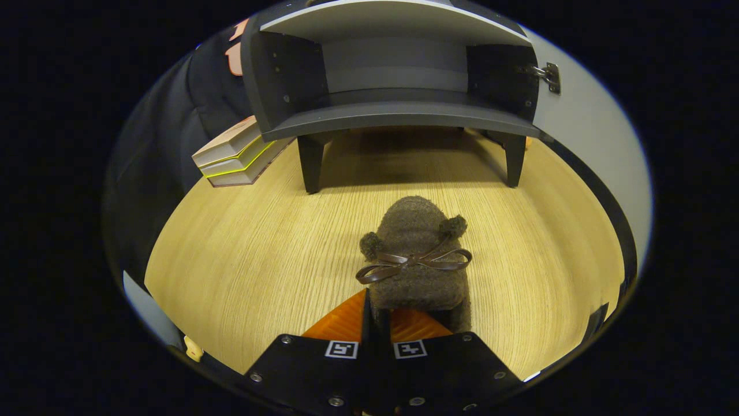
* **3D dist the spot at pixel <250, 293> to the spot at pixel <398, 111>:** 27.7 centimetres.
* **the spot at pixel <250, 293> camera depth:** 16.0 centimetres.
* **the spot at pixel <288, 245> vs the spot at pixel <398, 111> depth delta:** 3.7 centimetres.
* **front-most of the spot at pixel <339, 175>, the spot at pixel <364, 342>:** The spot at pixel <364, 342>.
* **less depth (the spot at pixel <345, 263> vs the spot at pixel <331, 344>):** The spot at pixel <331, 344>.
